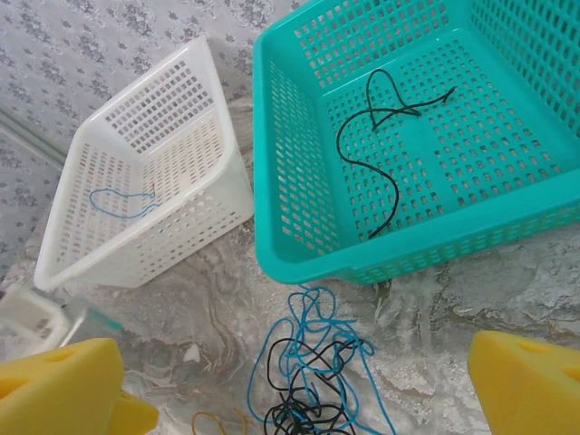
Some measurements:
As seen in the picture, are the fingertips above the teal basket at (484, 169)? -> No.
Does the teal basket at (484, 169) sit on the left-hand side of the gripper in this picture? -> No.
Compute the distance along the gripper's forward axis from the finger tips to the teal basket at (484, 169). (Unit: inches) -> 8.7 in.
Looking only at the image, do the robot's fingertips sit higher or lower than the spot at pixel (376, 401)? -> Higher.
